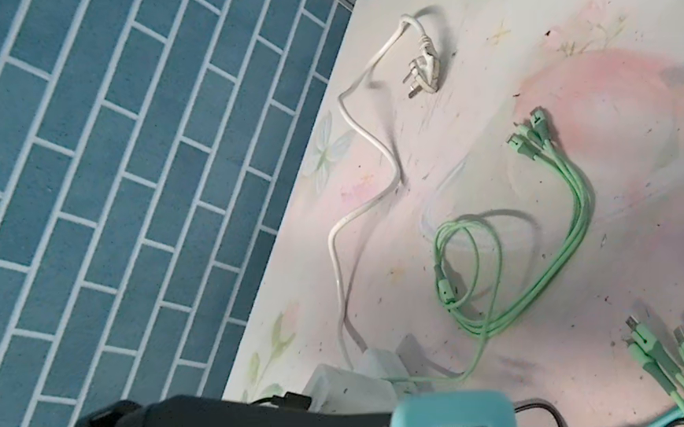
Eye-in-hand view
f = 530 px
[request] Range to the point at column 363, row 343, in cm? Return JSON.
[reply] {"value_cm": 49.3}
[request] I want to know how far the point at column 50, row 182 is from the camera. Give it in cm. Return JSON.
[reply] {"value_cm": 69.8}
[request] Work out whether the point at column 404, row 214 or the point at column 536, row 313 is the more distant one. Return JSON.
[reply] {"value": "point at column 404, row 214"}
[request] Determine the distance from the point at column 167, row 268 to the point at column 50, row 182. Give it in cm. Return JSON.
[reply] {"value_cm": 14.3}
